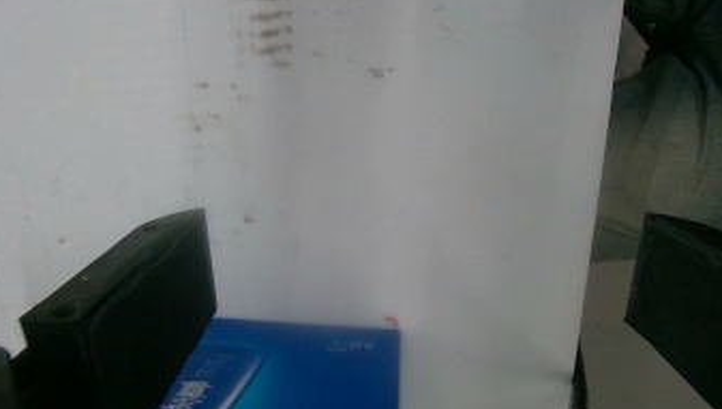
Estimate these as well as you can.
(1) Give me the range from the camera to the point at (x=615, y=11). Measure in mm.
Solution: I'd say 303 mm.
(2) What is the distance between the point at (x=575, y=405) and the point at (x=615, y=11), measured point to point, in mm?
Solution: Looks like 300 mm.
(3) Quick one: the point at (x=558, y=93) nearer the lens than the point at (x=575, y=405)?
Solution: yes
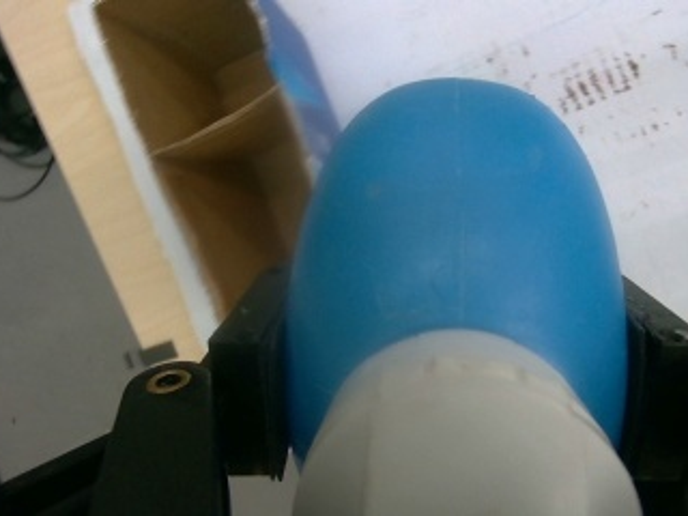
(4) Give me the range from the camera to the point at (x=9, y=471). Measure in mm.
Solution: I'd say 1426 mm.
(5) What is the distance between the point at (x=188, y=413) and the point at (x=613, y=121), measured point to point, in mm?
Solution: Looks like 443 mm.
(6) Quick one: the point at (x=628, y=179) nearer the lens than the point at (x=188, y=413)?
Solution: no
